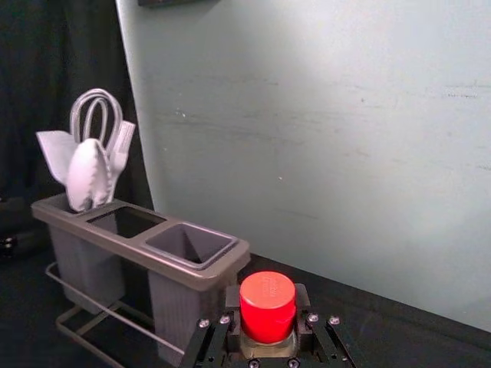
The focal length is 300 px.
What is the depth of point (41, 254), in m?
0.507
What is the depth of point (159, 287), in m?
0.243
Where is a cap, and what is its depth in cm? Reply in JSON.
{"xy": [267, 304], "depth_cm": 13.0}
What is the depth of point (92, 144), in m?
0.261
